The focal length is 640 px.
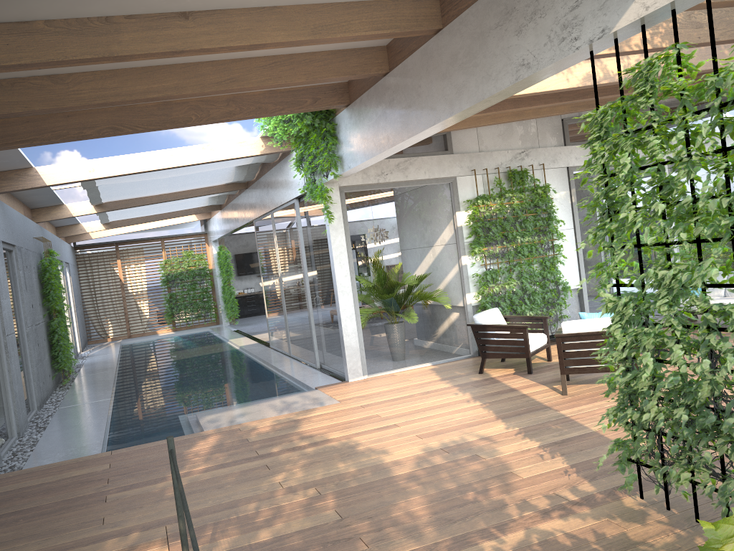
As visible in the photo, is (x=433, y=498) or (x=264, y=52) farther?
(x=264, y=52)

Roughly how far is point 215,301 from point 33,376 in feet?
39.0

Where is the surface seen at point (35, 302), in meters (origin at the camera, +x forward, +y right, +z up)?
(10.48, -5.47, -0.44)

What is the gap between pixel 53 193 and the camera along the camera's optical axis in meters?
10.9

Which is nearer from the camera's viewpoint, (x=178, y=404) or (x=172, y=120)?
(x=172, y=120)

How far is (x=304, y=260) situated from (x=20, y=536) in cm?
611

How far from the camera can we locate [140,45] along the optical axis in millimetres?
4317

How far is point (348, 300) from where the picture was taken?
28.4 feet

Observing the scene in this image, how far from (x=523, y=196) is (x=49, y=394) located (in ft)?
27.2

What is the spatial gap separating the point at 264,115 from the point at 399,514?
179 inches

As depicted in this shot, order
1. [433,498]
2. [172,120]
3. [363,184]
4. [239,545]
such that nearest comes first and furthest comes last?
[239,545] < [433,498] < [172,120] < [363,184]

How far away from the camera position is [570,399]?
6.33m

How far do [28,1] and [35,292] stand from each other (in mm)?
7893

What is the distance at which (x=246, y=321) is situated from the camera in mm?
21022

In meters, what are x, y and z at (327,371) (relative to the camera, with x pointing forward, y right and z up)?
(9.83, -0.62, -1.48)

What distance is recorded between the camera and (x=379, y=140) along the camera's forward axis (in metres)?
6.56

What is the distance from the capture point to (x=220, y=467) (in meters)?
5.58

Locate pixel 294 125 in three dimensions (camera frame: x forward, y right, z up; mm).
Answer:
(8020, -909, 1886)

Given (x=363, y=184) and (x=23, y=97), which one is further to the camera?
(x=363, y=184)

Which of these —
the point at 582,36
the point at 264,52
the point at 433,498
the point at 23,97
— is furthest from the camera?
the point at 264,52

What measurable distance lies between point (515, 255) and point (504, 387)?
280 centimetres

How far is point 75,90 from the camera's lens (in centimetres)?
520

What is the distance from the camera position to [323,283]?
9508mm
